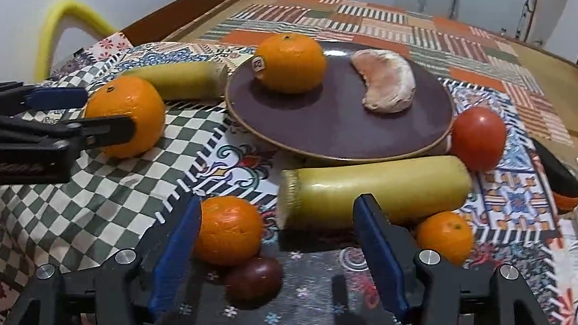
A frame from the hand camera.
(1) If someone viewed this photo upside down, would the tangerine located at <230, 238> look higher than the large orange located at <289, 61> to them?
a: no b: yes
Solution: b
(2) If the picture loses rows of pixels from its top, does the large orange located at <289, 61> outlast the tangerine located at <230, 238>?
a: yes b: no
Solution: b
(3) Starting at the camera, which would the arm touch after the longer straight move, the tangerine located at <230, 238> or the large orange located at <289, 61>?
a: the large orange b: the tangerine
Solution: a
